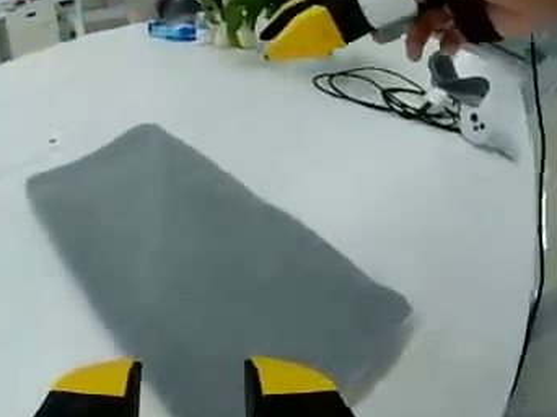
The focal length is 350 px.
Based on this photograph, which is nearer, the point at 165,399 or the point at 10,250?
the point at 165,399

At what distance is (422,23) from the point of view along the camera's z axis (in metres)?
0.225

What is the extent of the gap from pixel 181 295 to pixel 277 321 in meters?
0.077

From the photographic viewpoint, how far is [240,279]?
0.276 m

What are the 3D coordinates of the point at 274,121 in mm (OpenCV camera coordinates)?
(-4, -126, 495)

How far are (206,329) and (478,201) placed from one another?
1.287 feet

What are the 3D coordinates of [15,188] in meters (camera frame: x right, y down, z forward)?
(-0.299, -0.024, 0.313)

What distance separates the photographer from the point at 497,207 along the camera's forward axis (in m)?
0.420

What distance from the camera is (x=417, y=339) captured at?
25.6cm

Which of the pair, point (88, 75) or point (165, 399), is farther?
point (88, 75)

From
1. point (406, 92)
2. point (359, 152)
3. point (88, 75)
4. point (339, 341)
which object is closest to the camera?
point (339, 341)

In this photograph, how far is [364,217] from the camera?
36.0 cm

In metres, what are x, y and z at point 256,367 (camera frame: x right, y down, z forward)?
(-0.005, 0.051, 0.102)

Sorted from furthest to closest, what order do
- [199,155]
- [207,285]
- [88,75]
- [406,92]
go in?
[406,92]
[88,75]
[199,155]
[207,285]

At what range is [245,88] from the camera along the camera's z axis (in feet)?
1.903

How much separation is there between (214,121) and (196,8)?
474 millimetres

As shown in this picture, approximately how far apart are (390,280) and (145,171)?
279mm

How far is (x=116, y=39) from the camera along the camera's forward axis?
81.1cm

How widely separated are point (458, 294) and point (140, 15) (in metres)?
2.925

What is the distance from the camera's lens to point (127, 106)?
0.485m

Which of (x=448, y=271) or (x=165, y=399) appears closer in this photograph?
(x=165, y=399)

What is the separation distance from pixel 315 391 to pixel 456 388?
0.213m

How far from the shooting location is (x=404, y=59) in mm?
943
